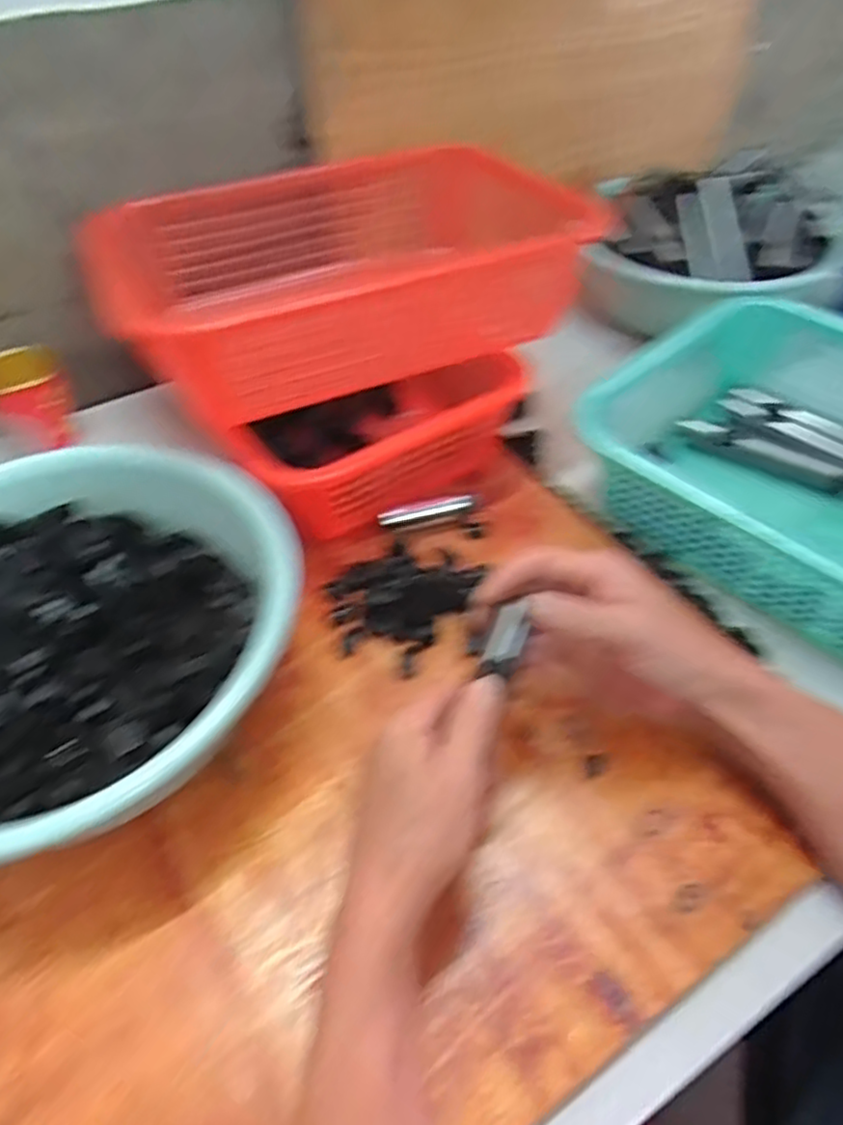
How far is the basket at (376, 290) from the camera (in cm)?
62.7
